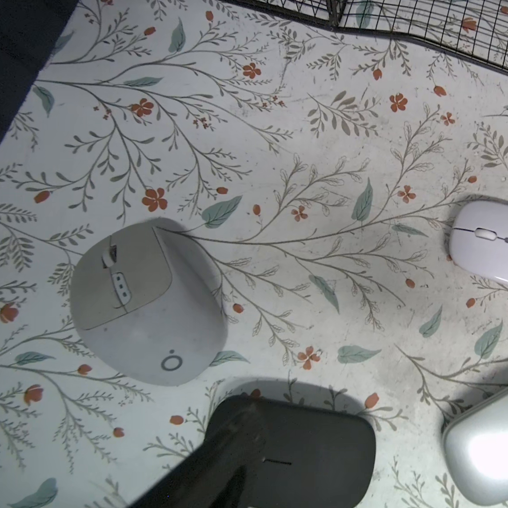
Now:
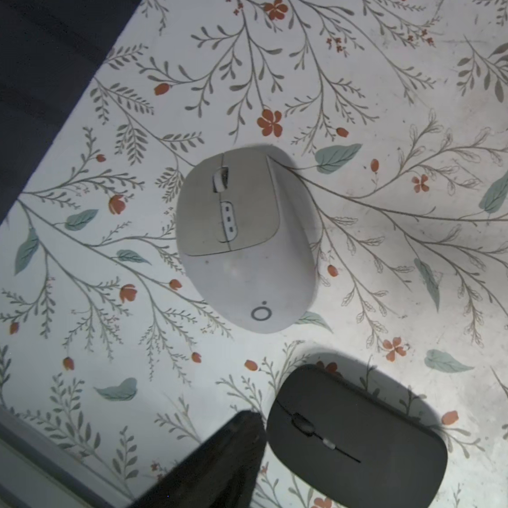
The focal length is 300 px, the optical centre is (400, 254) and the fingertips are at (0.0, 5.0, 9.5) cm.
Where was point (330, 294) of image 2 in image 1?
[239, 329]
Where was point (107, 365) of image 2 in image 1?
[20, 475]
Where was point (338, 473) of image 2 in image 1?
[275, 484]
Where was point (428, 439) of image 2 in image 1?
[354, 425]
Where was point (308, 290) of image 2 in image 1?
[217, 331]
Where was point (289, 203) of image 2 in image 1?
[183, 261]
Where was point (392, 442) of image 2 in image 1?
[320, 438]
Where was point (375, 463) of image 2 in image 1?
[308, 461]
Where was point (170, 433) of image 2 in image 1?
out of view
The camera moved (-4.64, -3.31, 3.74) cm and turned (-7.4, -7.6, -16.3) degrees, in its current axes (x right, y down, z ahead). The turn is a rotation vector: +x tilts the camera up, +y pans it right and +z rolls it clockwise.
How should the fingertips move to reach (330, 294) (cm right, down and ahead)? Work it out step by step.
Match in image 1: (239, 329)
Lens distortion: small
With the camera's turn undone = (239, 329) rotated by (7.4, 7.6, 16.3) degrees = (281, 247)
Parallax in x = 281 - 330 = -49 px
Pixels from centre = 281 - 400 = -119 px
Depth = (focal length × move right - pixels from centre × move ahead) / parallax = (300 × (-4.64) - (-119) × 3.74) / (-49) = (-1392 - (-445.06)) / (-49) = -946.94 / (-49) = 19.3 cm
Right of the camera ≈ -4.6 cm
Down from the camera ≈ 2.4 cm
Offset = (right, down, depth) - fingertips = (-4.6, 2.4, 19.3) - (0.0, 5.0, 9.5) = (-4.6, -2.6, 9.8) cm
If I closed now, would that point be between the fingertips? no
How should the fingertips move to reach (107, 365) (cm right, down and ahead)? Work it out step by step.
Match in image 1: (20, 475)
Lens distortion: small, but non-square pixels can throw off triangulation
Depth by eye ≈ 19.7 cm
Right of the camera ≈ -19.4 cm
Down from the camera ≈ 6.9 cm
Offset = (right, down, depth) - fingertips = (-19.4, 6.9, 19.7) - (0.0, 5.0, 9.5) = (-19.4, 1.9, 10.2) cm
If I closed now, would that point be between the fingertips? no
